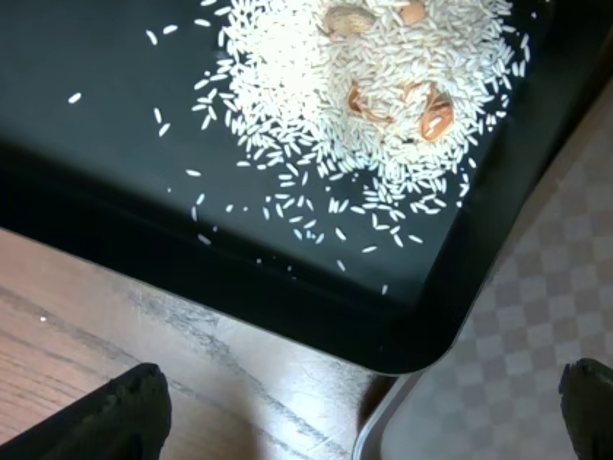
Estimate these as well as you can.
Work out how far left or right the black tray at (x=19, y=28) is from the claw.
Options: left: 14.3cm | right: 14.3cm
left: 14.3cm
To get the black tray at (x=19, y=28) straight ahead of the gripper, up or down in its camera view?
Options: up | down
up
How much does the wrist need to advance for the fingertips to be even with the black tray at (x=19, y=28)?
Options: 14.0cm | 28.7cm
14.0cm
